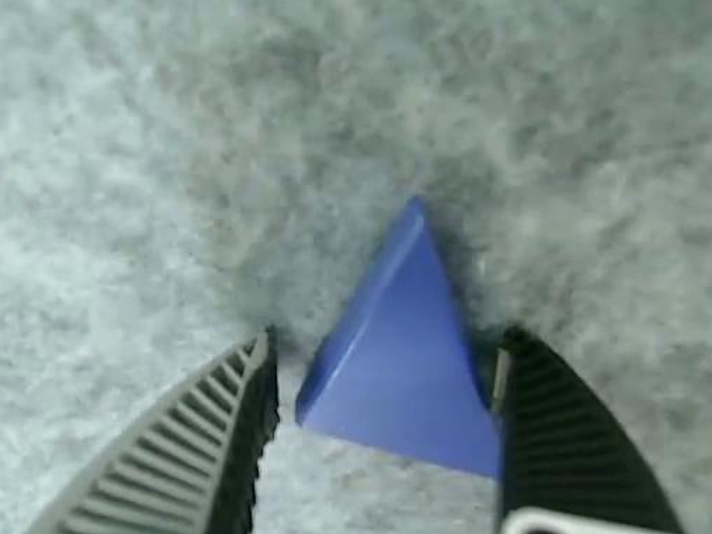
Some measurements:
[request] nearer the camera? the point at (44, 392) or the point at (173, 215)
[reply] The point at (173, 215)
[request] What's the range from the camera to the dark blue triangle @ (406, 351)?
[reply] Around 10.9 centimeters
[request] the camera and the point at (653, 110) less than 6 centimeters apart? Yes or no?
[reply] No
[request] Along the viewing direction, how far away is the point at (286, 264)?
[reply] Around 10.7 centimeters
